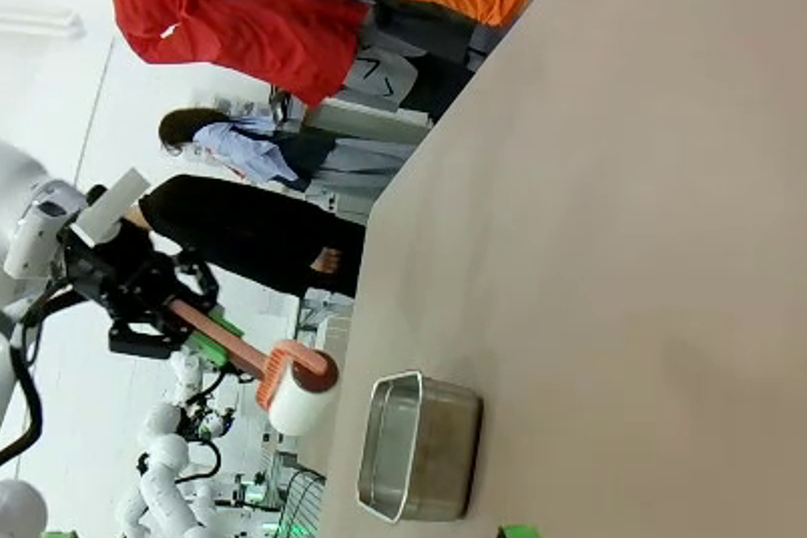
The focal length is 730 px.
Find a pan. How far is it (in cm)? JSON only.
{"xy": [418, 446], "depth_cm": 55.0}
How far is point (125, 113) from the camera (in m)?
4.902
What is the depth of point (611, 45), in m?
0.439
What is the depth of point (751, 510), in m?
0.253
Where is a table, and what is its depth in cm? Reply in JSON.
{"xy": [665, 261], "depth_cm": 35.2}
